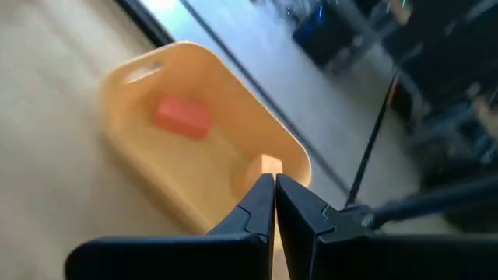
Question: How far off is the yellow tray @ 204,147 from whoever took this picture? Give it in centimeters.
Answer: 31.0 centimeters

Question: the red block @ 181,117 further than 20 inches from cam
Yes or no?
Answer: No

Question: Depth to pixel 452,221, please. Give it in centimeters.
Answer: 272.1 centimeters

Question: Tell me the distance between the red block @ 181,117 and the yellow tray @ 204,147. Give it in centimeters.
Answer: 5.2 centimeters

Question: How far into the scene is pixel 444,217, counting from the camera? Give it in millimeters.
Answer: 2708 millimeters

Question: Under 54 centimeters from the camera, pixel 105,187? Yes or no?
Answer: Yes

